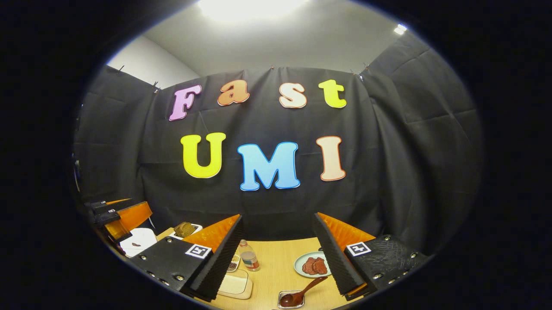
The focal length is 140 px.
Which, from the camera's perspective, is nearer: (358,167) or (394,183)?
(394,183)

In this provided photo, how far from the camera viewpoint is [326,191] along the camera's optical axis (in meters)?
0.80

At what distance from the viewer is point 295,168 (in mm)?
827

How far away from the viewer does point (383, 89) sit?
685 millimetres

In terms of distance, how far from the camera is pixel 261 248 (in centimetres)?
60.7

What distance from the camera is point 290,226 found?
771mm

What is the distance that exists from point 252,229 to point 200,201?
39.4cm

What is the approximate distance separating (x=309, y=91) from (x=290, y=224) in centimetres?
107.3

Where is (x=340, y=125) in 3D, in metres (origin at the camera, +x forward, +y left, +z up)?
(0.876, -0.441, 0.263)

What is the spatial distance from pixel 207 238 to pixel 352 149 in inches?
37.93

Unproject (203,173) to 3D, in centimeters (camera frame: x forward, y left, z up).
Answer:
(78.3, 46.2, -10.8)

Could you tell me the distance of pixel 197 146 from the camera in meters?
0.81

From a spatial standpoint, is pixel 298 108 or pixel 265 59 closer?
pixel 298 108

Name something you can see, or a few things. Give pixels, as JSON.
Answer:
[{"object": "rice tray", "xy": [235, 284]}, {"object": "rice cooker", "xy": [138, 239]}, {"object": "small glass dish", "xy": [297, 297]}, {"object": "white holder", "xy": [197, 229]}]

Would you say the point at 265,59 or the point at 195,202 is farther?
the point at 265,59

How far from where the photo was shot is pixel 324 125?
874 mm

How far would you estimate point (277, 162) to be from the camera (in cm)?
83.1

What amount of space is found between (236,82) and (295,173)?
2.924 ft
